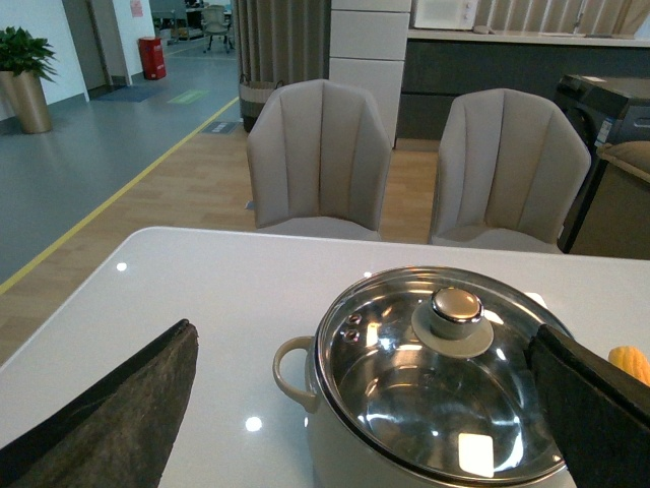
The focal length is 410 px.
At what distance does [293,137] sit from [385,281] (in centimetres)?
106.2

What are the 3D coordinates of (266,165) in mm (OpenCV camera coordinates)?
(-195, -288, 1374)

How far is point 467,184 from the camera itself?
1384 mm

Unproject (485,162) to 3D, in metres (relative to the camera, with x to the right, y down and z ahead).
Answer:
(0.547, -0.298, 1.367)

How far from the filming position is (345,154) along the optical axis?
1418 millimetres

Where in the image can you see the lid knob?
(457, 310)

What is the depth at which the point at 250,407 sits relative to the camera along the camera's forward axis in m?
0.479

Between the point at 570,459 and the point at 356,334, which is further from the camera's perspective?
the point at 356,334

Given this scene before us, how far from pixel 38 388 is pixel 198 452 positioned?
0.788 feet

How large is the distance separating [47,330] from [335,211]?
3.537 ft

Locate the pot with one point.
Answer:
(446, 406)

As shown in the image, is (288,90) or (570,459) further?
(288,90)

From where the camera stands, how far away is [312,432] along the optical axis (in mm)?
373

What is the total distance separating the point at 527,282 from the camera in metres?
0.718

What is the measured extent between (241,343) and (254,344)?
0.019 m

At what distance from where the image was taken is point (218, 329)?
23.65 inches

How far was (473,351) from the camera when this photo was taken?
0.320 metres

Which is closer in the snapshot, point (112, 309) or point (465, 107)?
point (112, 309)

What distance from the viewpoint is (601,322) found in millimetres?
632
